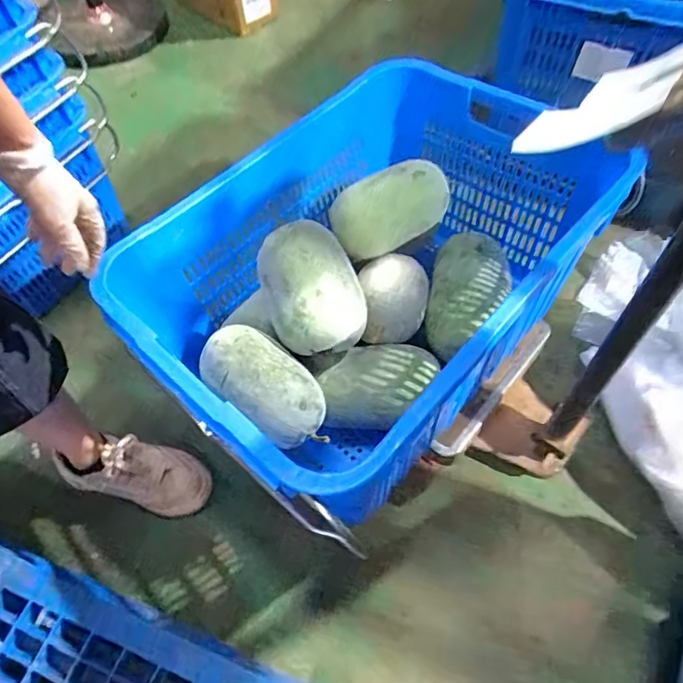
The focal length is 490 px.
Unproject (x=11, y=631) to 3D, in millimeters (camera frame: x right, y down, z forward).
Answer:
(-393, 345, 582)

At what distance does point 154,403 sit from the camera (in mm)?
864

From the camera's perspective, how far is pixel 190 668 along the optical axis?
548 millimetres

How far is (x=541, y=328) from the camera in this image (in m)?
0.789

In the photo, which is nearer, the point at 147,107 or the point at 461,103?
the point at 461,103

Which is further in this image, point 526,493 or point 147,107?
point 147,107

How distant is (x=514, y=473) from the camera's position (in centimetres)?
77.0

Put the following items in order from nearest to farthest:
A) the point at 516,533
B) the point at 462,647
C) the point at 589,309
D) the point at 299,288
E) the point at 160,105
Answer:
the point at 299,288 < the point at 462,647 < the point at 516,533 < the point at 589,309 < the point at 160,105

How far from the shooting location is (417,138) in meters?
0.782

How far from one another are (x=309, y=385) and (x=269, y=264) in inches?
6.30

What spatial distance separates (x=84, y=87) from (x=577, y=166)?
31.17 inches

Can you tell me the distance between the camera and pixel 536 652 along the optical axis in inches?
25.97

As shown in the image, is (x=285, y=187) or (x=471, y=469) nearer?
(x=285, y=187)

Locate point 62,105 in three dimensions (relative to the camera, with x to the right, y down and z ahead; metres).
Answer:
(-0.482, -0.407, 0.846)

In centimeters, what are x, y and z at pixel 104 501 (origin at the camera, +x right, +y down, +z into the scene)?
(-38.6, 26.1, 79.7)

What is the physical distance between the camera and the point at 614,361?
54.2 cm

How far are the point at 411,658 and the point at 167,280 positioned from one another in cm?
61.5

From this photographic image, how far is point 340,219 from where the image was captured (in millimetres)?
825

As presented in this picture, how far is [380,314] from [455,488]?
1.029 feet

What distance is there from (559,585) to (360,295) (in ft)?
1.670

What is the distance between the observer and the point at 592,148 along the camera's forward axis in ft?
1.971

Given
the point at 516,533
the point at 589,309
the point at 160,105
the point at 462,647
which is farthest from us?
the point at 160,105

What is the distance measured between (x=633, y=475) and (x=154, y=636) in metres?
0.709
